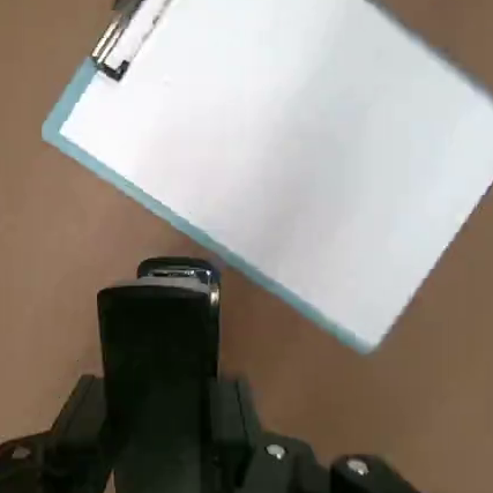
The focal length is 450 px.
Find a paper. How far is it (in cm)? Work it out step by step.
Pixel: (283, 148)
Edge pixels: (114, 4), (454, 235)
Size in the image = sqrt((454 - 114)**2 + (235 - 4)**2) = 411 px
True size ~ 31.2 cm
Distance from the camera = focal length * true size / size in the image = 450 * 31.2 / 411 = 34.2 cm
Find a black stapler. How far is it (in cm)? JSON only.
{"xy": [157, 378], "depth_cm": 12.5}
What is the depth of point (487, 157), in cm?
34.8
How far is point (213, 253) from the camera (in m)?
0.340
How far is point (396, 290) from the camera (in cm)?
35.3
